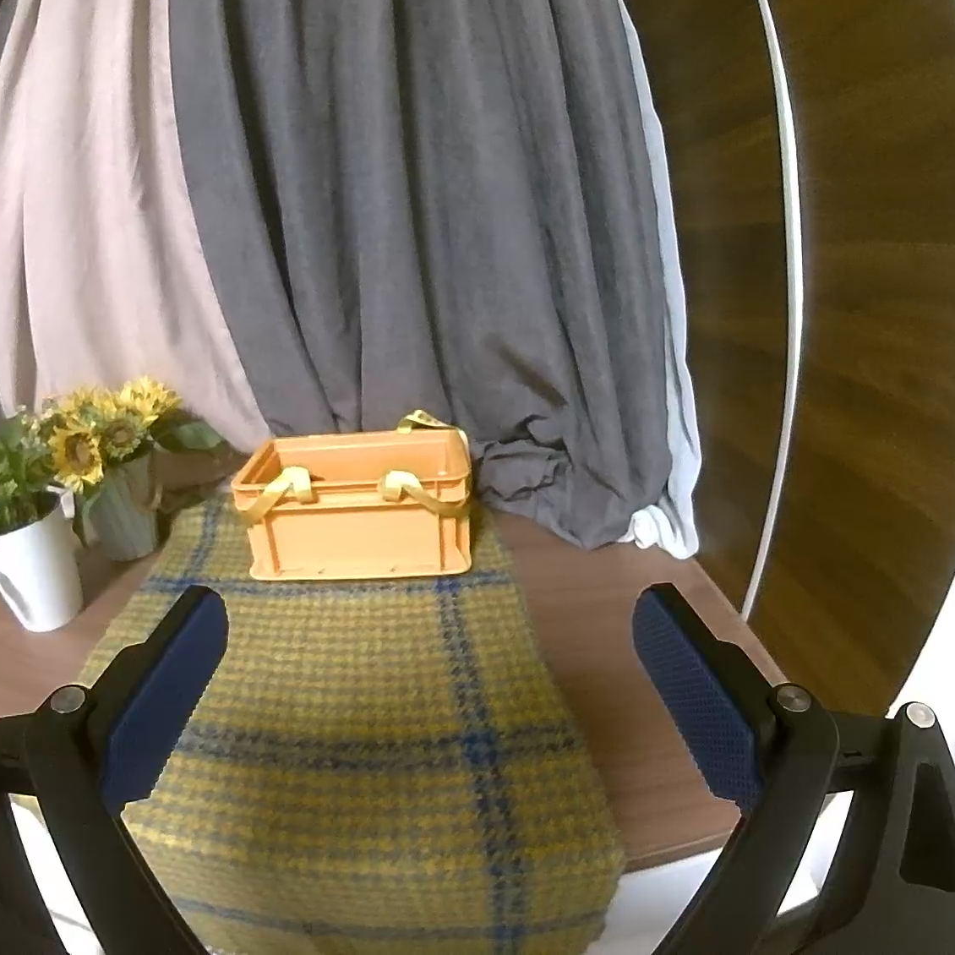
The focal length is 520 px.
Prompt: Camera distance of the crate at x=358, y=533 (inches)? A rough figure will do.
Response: Somewhere near 25 inches.

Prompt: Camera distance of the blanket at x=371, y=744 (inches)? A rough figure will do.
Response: Somewhere near 16 inches.

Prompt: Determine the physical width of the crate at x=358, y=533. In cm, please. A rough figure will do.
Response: About 28 centimetres, judging by the image.

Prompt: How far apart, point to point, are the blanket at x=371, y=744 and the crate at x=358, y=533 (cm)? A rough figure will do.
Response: It's about 28 centimetres.

